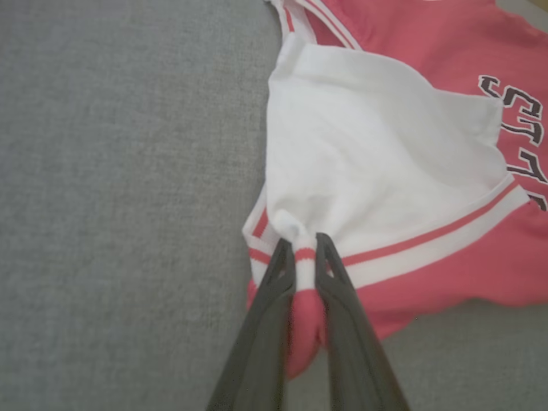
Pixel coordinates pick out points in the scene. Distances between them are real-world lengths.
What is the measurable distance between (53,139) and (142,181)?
38 mm

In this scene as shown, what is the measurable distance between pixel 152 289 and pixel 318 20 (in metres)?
0.165

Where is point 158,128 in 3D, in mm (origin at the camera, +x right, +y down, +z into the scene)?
(-50, -34, 129)

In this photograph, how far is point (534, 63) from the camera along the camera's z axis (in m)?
0.209

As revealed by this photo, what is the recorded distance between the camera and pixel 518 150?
16.3 cm

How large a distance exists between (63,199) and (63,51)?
71 millimetres

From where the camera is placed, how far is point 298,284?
0.271 ft

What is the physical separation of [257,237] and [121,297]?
0.179 feet

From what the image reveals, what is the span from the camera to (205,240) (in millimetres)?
118

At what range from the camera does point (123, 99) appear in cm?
13.0

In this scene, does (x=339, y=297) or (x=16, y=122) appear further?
(x=16, y=122)

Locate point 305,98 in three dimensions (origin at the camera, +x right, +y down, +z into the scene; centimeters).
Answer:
(1.6, -5.4, 14.1)

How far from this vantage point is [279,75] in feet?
0.474

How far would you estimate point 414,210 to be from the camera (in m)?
0.125

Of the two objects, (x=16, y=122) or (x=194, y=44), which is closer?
(x=16, y=122)

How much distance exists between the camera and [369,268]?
0.113m

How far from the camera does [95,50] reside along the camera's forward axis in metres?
0.136

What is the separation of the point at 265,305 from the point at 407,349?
9.3 centimetres

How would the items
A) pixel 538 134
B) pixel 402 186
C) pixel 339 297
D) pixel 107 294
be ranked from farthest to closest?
pixel 538 134
pixel 402 186
pixel 107 294
pixel 339 297

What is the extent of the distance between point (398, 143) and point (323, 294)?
0.311ft

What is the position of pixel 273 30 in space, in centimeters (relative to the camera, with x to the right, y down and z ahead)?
(0.0, -10.0, 16.3)

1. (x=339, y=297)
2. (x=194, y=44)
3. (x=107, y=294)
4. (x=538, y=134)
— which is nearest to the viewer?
(x=339, y=297)

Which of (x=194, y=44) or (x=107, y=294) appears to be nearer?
(x=107, y=294)
